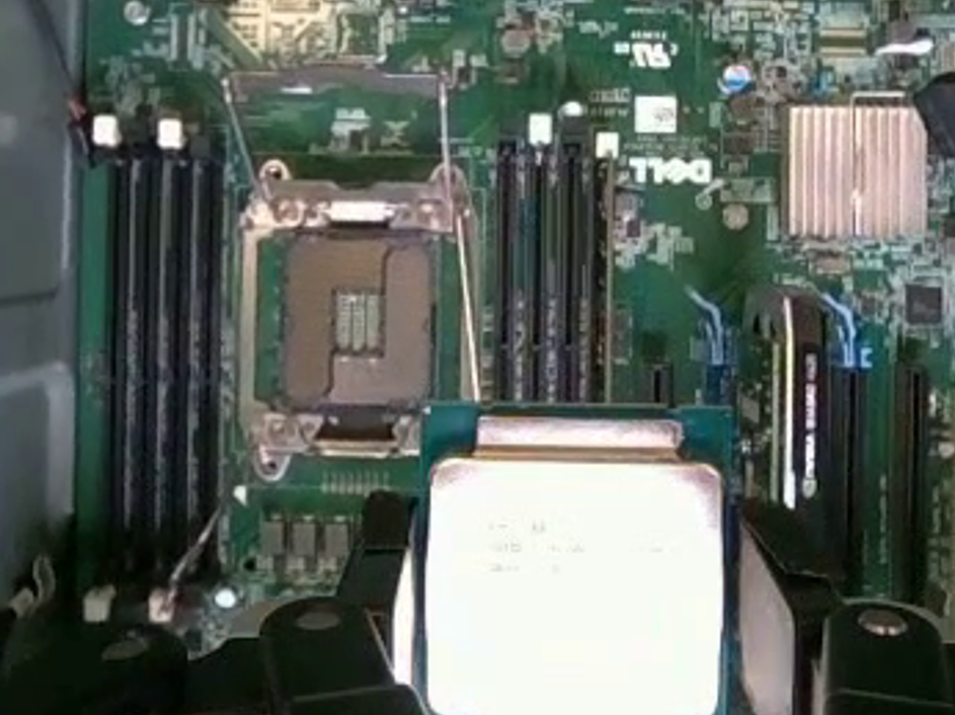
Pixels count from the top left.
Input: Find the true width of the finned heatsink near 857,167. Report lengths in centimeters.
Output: Probably around 4.4 centimeters.
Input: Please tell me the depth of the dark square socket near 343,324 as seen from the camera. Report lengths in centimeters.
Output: Around 35.3 centimeters.
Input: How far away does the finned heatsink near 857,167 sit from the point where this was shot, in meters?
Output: Its depth is about 0.344 meters.
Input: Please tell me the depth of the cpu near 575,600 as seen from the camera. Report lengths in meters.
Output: The depth is 0.139 meters.
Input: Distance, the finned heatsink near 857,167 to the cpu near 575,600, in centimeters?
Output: Just about 23.9 centimeters.
